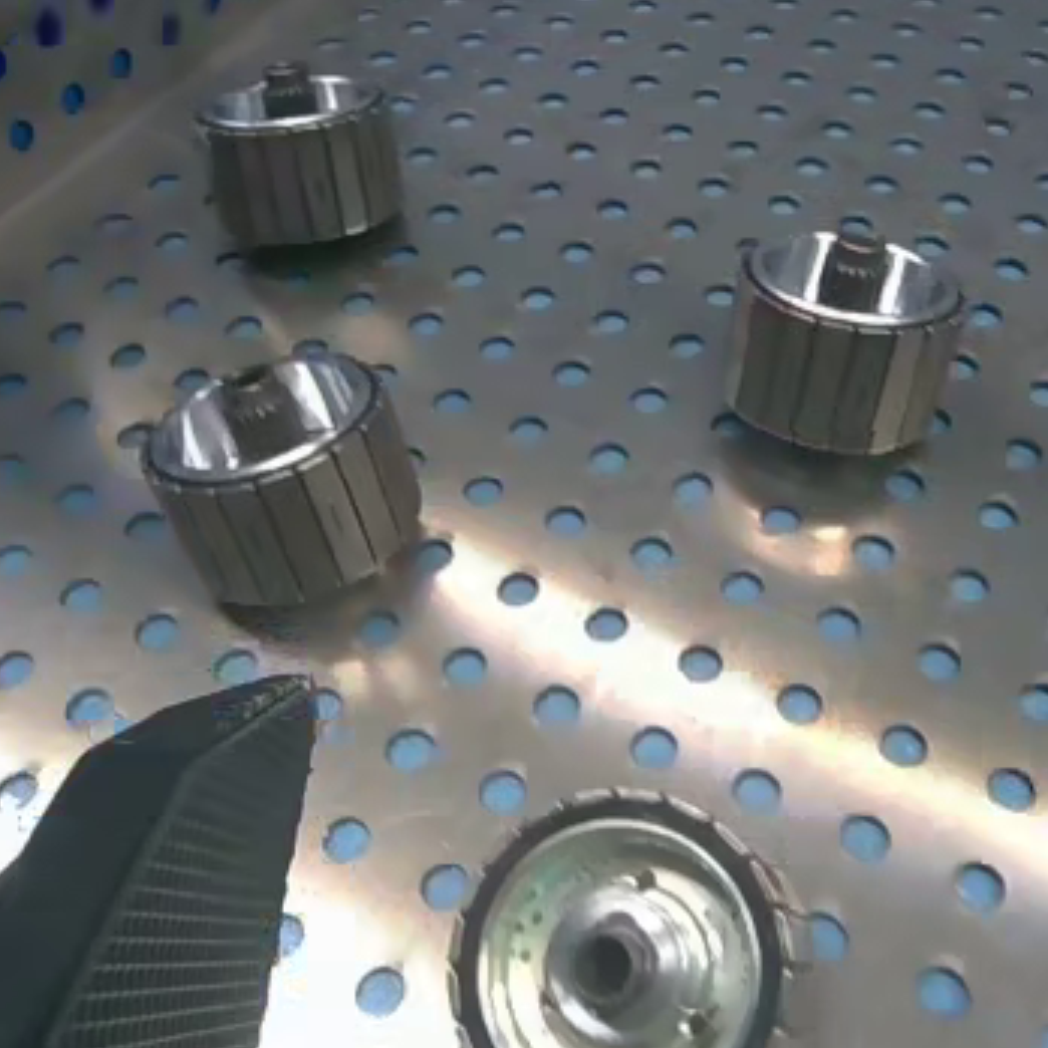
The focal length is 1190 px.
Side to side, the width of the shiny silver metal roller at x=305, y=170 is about 3.6 centimeters.
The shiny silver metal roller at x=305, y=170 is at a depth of 22.9 centimeters.
